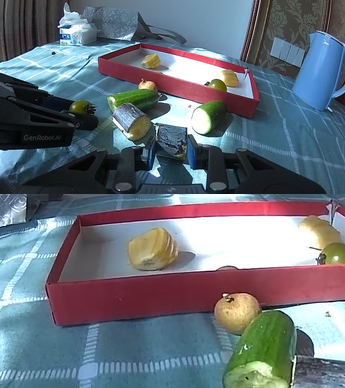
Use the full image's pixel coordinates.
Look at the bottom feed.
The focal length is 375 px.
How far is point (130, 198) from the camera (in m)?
0.560
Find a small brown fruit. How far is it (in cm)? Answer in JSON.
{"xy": [237, 312], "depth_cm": 23.9}
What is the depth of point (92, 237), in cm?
38.7
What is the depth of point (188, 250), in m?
0.366
